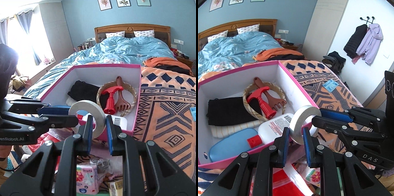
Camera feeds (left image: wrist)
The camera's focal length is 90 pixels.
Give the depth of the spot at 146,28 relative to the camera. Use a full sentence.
Relative to the camera, the spot at 146,28 sits at a depth of 129 centimetres.
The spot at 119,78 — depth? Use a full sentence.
In camera coordinates, the spot at 119,78 has a depth of 33 centimetres.
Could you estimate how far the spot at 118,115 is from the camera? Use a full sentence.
By my estimate, the spot at 118,115 is 28 centimetres from the camera.
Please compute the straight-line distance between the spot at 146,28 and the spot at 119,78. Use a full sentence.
The spot at 119,78 lies at a distance from the spot at 146,28 of about 188 centimetres.
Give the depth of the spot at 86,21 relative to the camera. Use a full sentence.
Looking through the camera, the spot at 86,21 is about 185 centimetres away.
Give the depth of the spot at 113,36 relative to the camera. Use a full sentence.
The z-distance from the camera to the spot at 113,36 is 161 centimetres.
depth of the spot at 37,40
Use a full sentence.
In this image, the depth of the spot at 37,40 is roughly 171 centimetres.
